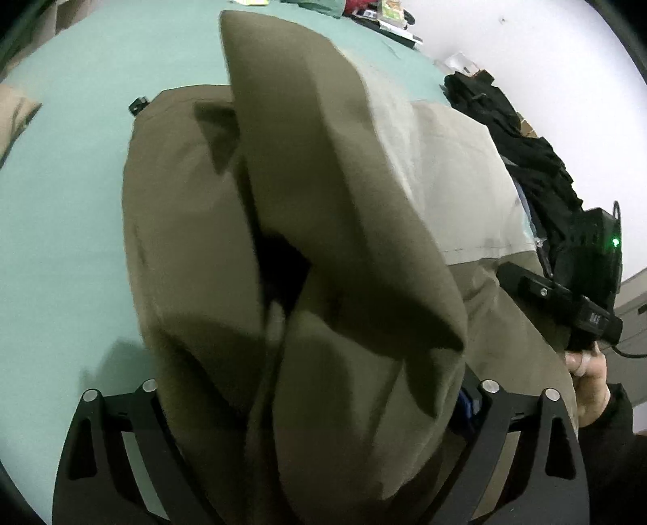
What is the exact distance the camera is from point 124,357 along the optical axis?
92 mm

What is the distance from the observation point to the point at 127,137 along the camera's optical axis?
0.13 meters

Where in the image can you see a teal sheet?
(68,194)

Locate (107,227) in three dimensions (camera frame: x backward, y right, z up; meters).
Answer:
(-0.110, -0.131, 0.023)

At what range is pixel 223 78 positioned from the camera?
0.20 metres

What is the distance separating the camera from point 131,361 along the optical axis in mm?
93

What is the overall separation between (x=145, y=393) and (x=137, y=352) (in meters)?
0.05

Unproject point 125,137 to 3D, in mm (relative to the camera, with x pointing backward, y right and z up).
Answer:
(-133, -155, 101)

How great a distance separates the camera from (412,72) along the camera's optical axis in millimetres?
504

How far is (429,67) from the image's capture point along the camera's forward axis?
0.70 m

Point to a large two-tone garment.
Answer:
(316,242)

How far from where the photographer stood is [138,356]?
9.6cm

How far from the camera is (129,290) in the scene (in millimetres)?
106
